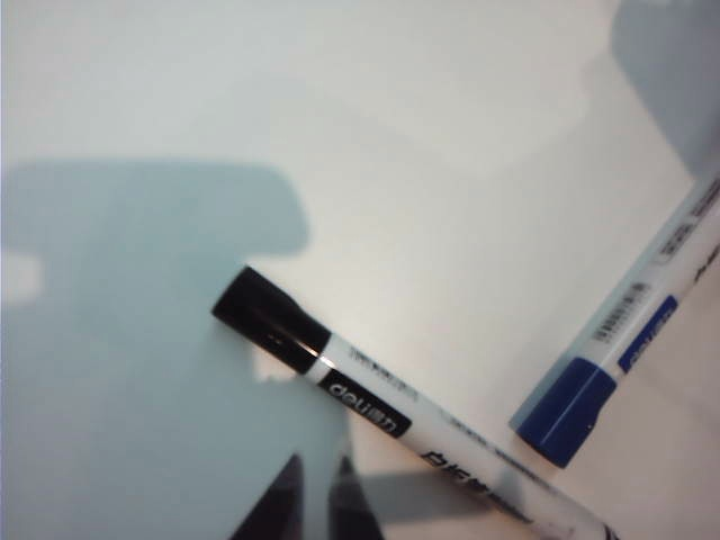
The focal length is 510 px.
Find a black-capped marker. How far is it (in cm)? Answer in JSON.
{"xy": [253, 306], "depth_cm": 13.7}
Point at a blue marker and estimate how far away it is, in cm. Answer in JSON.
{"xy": [641, 304], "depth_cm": 16.0}
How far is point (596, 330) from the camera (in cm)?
16.5
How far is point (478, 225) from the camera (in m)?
0.163
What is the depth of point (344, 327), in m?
0.154
